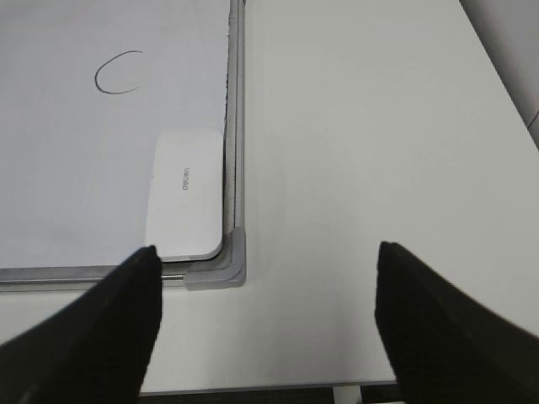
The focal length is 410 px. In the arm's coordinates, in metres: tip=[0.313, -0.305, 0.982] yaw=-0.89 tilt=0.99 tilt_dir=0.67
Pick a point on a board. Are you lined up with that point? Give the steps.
Board: at (101, 168)
Spot straight below the gripper: (261, 377)
Gap right in the picture ≈ -0.151 m
Gap up in the picture ≈ 0.187 m
Picture right, in the arm's axes = (cos(yaw), sin(yaw)) = (cos(-0.89), sin(-0.89)) = (0.629, -0.777)
Picture up, in the arm's axes = (-sin(yaw), cos(yaw)) = (0.777, 0.629)
Move = gap right * picture right + gap up * picture up = -0.151 * (0.629, -0.777) + 0.187 * (0.777, 0.629) = (0.050, 0.235) m
New position = tip + move = (0.313, -0.305) + (0.050, 0.235) = (0.363, -0.070) m
Length of the move = sqrt(0.050^2 + 0.235^2) = 0.240 m
Lined up (within 0.02 m)? 0.240 >= 0.02, so no
